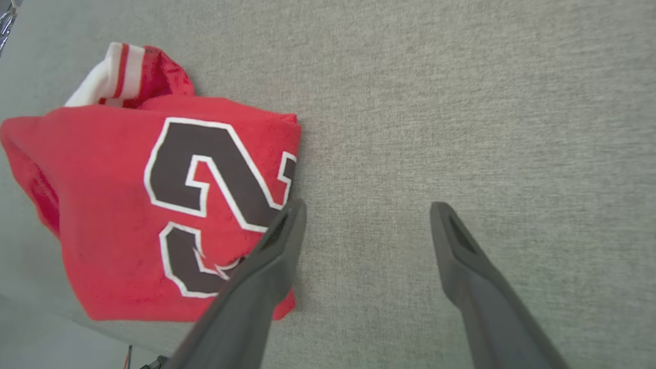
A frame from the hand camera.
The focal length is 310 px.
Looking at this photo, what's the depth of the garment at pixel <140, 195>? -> 155 mm, roughly.
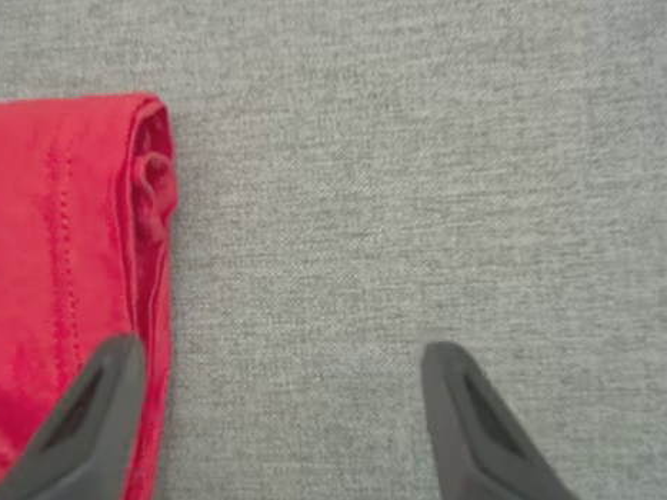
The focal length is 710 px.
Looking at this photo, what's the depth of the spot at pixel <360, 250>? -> 150 mm, roughly.
